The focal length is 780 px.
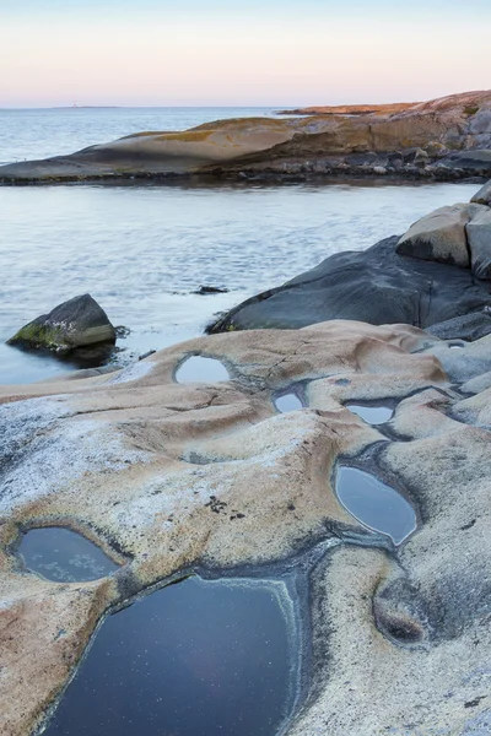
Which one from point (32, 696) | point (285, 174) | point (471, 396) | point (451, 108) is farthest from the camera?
point (451, 108)

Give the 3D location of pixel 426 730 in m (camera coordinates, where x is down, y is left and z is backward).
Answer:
(1.01, -0.51, -2.20)

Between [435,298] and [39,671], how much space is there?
757 cm

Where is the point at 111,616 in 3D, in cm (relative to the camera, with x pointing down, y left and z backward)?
(95, 51, -298)

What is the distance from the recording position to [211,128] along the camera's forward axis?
1412 inches

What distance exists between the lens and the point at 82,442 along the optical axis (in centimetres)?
416

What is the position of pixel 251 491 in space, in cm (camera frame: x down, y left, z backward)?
(57, -3, -360)

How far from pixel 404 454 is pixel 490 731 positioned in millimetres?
2199

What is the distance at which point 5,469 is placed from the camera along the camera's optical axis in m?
4.12

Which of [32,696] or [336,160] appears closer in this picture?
[32,696]

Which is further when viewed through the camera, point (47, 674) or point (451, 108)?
point (451, 108)

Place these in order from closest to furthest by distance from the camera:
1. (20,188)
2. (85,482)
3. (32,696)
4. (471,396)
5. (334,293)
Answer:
(32,696)
(85,482)
(471,396)
(334,293)
(20,188)

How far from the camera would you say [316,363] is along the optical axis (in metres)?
5.94

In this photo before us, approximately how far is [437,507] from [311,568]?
77 centimetres

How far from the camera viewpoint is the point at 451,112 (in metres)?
39.0

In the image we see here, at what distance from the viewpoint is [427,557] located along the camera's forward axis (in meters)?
3.23

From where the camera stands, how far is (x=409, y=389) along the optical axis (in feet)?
17.7

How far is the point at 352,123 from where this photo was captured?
3675 cm

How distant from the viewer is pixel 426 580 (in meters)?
3.05

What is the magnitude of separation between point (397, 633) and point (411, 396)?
262 cm

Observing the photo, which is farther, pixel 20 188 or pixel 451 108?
pixel 451 108

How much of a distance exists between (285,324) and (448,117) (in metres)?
33.2

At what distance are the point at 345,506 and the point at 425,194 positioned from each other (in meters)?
23.6
